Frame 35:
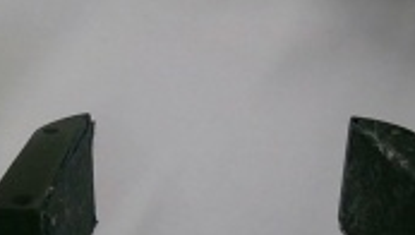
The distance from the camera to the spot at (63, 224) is 8.0 centimeters.
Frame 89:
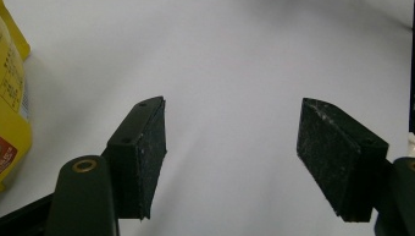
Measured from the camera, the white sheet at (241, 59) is 23.1 centimeters away.
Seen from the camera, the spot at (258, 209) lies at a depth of 17.4 centimeters.
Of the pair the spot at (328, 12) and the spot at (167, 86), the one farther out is the spot at (328, 12).
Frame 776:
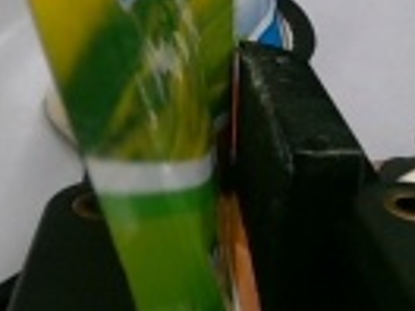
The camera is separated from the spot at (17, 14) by 30.4 centimeters.
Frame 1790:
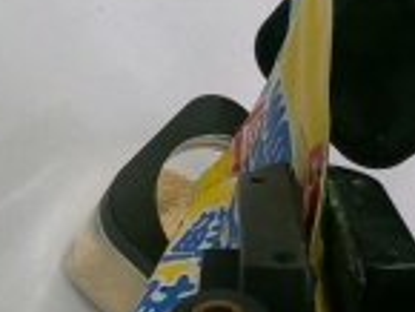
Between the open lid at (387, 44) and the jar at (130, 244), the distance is 10.9 centimeters.
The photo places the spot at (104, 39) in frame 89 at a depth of 19.9 centimeters.
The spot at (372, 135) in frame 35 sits 9.7 centimeters from the camera.
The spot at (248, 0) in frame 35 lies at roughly 25.6 centimeters from the camera.
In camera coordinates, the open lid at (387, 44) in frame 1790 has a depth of 20.9 centimeters.
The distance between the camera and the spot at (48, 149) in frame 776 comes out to 28.7 centimeters.
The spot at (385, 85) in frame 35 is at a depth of 25.8 centimeters.
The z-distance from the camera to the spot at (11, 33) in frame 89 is 15.5 centimeters.
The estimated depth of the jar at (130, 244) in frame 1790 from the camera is 20.6 centimeters.
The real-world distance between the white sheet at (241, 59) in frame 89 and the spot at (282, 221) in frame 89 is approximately 13.4 centimeters.
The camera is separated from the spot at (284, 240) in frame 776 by 8.1 centimeters.
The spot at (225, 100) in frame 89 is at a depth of 20.6 centimeters.
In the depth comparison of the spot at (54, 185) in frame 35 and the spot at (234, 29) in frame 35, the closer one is the spot at (54, 185) in frame 35.
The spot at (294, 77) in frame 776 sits 9.8 centimeters from the camera.
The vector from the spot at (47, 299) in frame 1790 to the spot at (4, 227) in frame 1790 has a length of 3.6 centimeters.
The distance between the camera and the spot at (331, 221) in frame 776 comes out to 8.1 centimeters.
